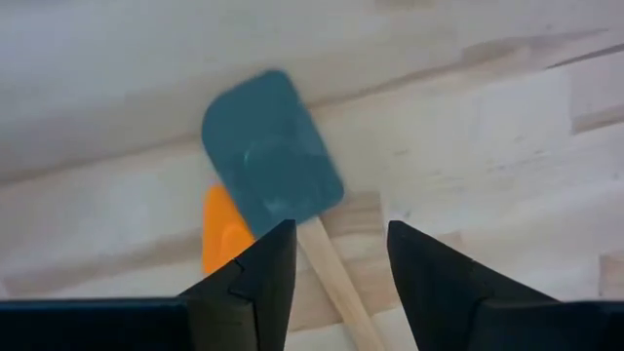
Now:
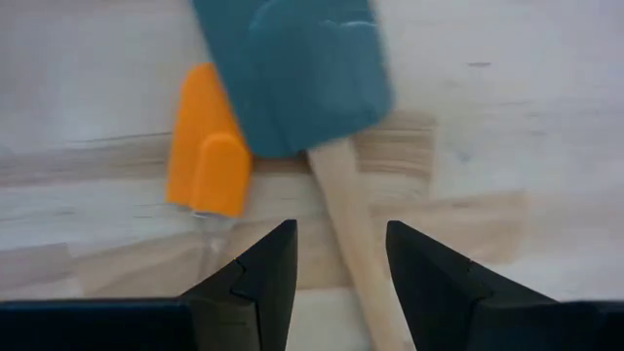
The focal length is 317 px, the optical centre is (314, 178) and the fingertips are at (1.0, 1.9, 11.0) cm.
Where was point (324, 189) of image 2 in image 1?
[306, 252]
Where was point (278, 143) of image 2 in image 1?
[270, 226]
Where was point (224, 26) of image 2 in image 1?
[228, 161]
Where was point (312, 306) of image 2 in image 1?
[308, 341]
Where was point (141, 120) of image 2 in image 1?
[181, 223]
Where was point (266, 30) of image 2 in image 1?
[254, 158]
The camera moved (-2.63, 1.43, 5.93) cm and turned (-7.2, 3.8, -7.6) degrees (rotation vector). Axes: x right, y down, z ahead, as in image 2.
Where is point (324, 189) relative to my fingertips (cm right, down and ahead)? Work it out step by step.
Match in image 1: (306, 252)
Lens distortion: small
Without the rotation = (306, 252) rotated by (7.2, -3.8, 7.6) degrees = (278, 208)
Disparity in x = 278 - 324 = -46 px
Pixels from centre = 278 - 314 = -36 px
Depth = (focal length * move right - pixels from centre * move ahead) / disparity = (317 * (-2.63) - (-36) * 5.93) / (-46) = (-833.71 - (-213.48)) / (-46) = -620.23 / (-46) = 13.5 cm
Right of the camera = (x - centre x) * depth / focal length = (324 - 314) * 13.5 / 317 = 0.4 cm
Down from the camera = (y - centre y) * depth / focal length = (189 - 178) * 13.5 / 317 = 0.5 cm
Offset = (right, down, depth) - fingertips = (0.4, 0.5, 13.5) - (1.0, 1.9, 11.0) = (-0.6, -1.4, 2.5) cm
Between the fingers? no
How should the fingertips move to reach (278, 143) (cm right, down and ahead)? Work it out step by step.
Match in image 1: (270, 226)
Lens distortion: small
Without the rotation = (270, 226) rotated by (7.2, -3.8, 7.6) degrees = (246, 179)
Disparity in y = 179 - 143 = 36 px
Pixels from centre = 179 - 178 = 1 px
Depth = (focal length * move down - pixels from centre * move ahead) / disparity = (317 * 1.43 - 1 * 5.93) / 36 = (453.31 - 5.93) / 36 = 447.38 / 36 = 12.4 cm
Right of the camera = (x - centre x) * depth / focal length = (278 - 314) * 12.4 / 317 = -1.4 cm
Down from the camera = (y - centre y) * depth / focal length = (143 - 178) * 12.4 / 317 = -1.4 cm
Offset = (right, down, depth) - fingertips = (-1.4, -1.4, 12.4) - (1.0, 1.9, 11.0) = (-2.4, -3.3, 1.4) cm
Between the fingers? no
